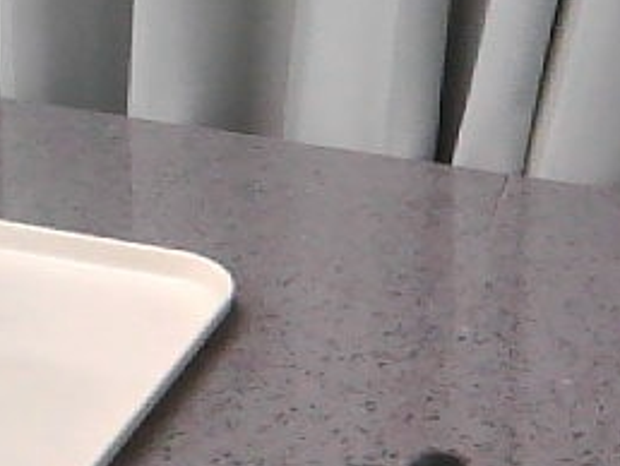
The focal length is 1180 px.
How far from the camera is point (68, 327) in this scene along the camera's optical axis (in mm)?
456

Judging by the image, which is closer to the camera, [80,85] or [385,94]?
[385,94]

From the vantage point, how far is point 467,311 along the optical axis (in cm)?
49.8

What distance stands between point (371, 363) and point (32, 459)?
0.439 feet

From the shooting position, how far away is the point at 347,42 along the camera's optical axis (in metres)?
0.667

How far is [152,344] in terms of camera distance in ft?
1.469

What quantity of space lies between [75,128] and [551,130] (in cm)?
26.8

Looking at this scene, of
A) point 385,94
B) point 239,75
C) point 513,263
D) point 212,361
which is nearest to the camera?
point 212,361

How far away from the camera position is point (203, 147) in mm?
669

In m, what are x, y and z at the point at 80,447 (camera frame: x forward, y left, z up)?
(0.383, 0.072, -0.068)

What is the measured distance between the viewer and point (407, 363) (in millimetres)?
452

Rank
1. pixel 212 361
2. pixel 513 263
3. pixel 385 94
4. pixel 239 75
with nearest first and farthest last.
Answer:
1. pixel 212 361
2. pixel 513 263
3. pixel 385 94
4. pixel 239 75

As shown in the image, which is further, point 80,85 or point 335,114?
point 80,85

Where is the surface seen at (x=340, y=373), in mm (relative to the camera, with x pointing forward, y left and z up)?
(441, -11, -52)

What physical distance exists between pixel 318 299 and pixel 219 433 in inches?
4.42

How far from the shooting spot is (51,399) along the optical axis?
16.11 inches

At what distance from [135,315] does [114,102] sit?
31.4cm

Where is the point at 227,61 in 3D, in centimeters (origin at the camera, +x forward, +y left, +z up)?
(70.9, 4.9, 10.2)

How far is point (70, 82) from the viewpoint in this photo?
0.750 m

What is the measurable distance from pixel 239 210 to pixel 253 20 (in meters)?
0.165

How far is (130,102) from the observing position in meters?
0.719

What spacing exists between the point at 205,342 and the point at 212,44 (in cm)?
28.8

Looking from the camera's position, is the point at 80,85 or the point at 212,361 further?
the point at 80,85
